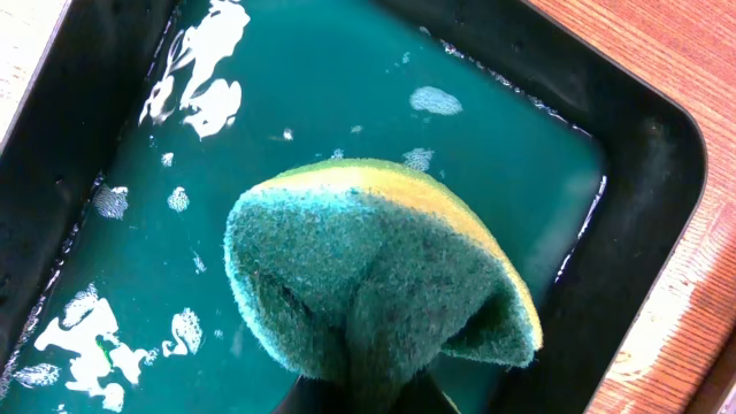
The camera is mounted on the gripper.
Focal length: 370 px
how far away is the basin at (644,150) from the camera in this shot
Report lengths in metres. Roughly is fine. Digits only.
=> 0.13
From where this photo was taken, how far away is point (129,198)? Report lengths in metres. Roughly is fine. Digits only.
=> 0.13
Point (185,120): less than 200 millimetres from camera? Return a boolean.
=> True
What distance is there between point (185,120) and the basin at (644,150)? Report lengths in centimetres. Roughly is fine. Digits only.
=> 16
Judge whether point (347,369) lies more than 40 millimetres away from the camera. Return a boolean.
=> True
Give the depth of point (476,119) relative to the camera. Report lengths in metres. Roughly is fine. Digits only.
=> 0.14
